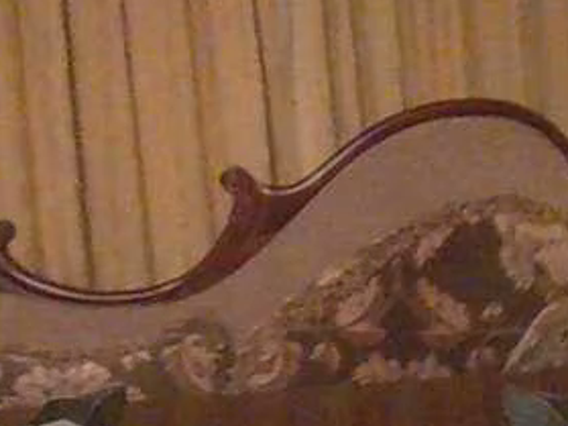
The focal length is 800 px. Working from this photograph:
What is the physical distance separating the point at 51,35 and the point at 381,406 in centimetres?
199.2

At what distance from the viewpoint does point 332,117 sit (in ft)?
7.541

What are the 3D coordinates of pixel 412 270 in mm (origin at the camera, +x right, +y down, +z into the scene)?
(247, 110, 1539)

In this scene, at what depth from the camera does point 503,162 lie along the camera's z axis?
175.6cm

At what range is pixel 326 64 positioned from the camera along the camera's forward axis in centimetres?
228.7

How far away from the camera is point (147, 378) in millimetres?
1573

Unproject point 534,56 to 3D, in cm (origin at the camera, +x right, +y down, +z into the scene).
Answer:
(72.6, -45.5, 231.2)

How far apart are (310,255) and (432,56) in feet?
2.830

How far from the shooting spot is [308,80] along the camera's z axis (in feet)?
7.527

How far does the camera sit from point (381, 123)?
5.958 ft

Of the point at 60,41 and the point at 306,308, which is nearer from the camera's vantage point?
the point at 306,308

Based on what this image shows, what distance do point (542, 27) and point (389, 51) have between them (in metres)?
0.450

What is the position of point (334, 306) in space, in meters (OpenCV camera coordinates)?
(0.099, 0.182, 1.552)

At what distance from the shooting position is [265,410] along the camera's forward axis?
1.931ft

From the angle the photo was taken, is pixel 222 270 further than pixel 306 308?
Yes

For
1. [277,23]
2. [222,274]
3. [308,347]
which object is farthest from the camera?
[277,23]

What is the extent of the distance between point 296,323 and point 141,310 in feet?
1.362

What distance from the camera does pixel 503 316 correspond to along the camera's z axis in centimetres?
149.3

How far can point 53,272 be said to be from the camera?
7.757 ft

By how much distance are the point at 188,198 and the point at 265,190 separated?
57.9cm

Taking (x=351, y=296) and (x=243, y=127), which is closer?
(x=351, y=296)

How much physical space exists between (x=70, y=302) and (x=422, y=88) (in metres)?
1.163

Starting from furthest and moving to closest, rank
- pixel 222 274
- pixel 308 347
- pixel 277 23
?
pixel 277 23, pixel 222 274, pixel 308 347
